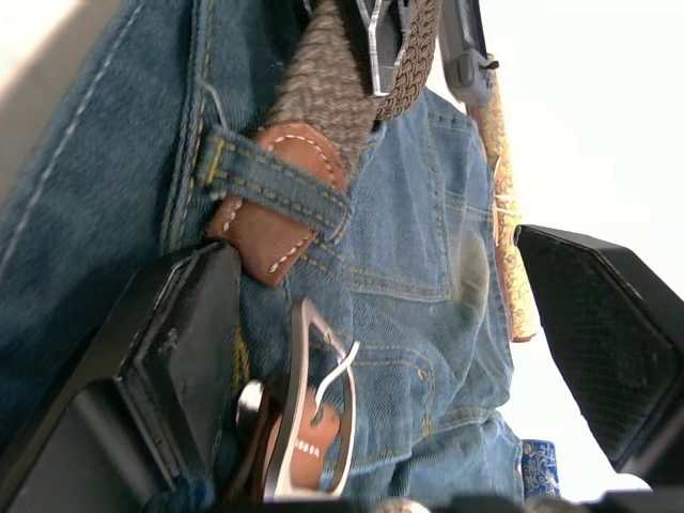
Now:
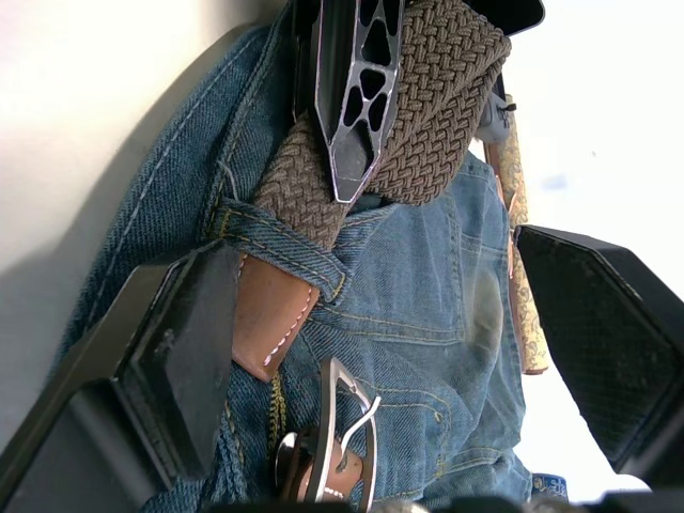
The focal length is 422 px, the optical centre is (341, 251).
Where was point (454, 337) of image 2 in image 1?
[440, 294]
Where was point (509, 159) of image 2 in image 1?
[492, 123]
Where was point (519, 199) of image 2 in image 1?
[504, 163]
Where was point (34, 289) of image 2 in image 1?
out of view
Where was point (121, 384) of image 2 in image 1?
on the gripper
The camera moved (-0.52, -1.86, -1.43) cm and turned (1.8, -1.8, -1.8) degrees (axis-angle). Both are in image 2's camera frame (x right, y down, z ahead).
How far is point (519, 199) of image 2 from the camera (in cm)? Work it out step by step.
Match in image 1: (504, 163)
Lens distortion: small
With the camera's turn undone = (504, 163) rotated by (-1.8, 1.8, 1.8) degrees = (521, 181)
Disparity in y = 181 - 199 = -18 px
Pixels from centre = 181 - 251 = -70 px
Depth = (focal length * move down - pixels from centre * move ahead) / disparity = (422 * (-1.86) - (-70) * (-1.43)) / (-18) = (-784.92 - 100.1) / (-18) = -885.02 / (-18) = 49.2 cm
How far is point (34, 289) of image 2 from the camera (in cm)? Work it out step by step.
Match in image 1: out of view, so can't triangulate
Estimated depth ≈ 8.7 cm
